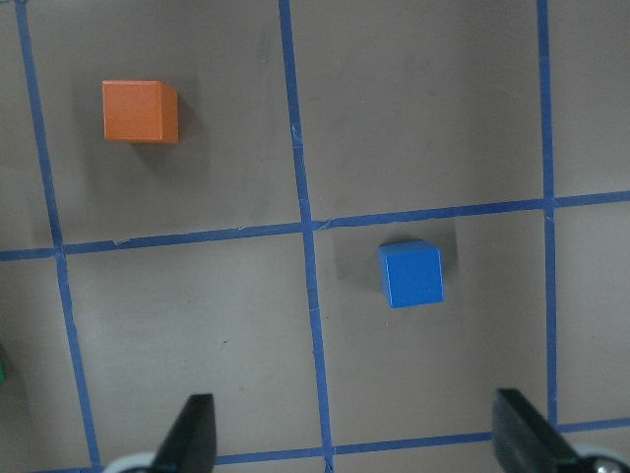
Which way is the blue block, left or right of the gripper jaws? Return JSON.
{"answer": "right"}
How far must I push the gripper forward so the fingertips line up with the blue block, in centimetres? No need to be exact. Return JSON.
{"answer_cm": 25}
